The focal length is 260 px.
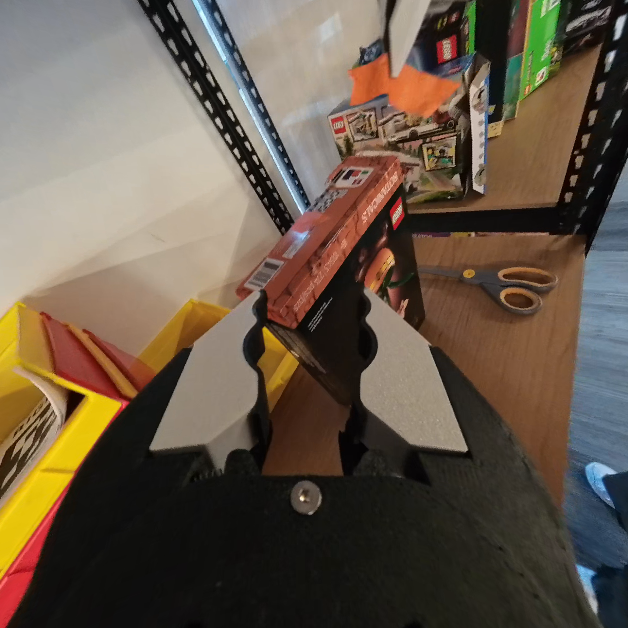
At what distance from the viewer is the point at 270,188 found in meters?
0.650

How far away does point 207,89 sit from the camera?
1.658 ft

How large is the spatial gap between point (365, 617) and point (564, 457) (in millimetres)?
355

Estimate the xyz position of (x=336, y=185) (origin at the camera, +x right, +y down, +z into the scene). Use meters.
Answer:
(0.022, -0.125, 0.256)

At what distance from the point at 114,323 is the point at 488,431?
58.0 cm

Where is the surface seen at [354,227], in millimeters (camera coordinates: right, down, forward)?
(35, -74, 227)

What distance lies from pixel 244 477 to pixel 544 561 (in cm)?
5.5

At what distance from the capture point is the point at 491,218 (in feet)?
1.757

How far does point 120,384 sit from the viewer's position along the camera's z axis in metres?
0.258

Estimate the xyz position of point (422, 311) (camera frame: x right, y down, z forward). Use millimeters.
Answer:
(170, -4, 412)

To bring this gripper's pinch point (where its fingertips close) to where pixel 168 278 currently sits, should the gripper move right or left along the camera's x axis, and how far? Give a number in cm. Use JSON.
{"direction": "left", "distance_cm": 29.5}

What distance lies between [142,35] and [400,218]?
532 mm

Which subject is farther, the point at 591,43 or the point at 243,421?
the point at 591,43

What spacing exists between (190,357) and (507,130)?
89.7 cm

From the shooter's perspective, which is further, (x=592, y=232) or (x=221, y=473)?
(x=592, y=232)

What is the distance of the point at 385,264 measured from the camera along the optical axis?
28.2 cm

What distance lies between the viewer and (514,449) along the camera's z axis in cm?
6.1

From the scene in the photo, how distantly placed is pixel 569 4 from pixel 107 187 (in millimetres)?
1079

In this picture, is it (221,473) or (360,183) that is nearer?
(221,473)

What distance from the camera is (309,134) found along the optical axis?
0.747m

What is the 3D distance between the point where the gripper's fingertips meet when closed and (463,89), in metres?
0.495

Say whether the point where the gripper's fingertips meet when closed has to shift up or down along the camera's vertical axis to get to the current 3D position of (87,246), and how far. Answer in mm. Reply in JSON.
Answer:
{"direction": "up", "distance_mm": 97}

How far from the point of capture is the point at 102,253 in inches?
17.65

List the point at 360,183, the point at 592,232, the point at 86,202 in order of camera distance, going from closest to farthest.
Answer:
the point at 360,183
the point at 592,232
the point at 86,202

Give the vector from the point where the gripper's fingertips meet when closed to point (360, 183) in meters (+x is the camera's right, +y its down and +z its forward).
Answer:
(0.043, -0.105, 0.090)

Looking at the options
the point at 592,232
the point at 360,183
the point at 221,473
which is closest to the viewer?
the point at 221,473

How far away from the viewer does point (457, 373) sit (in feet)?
0.269
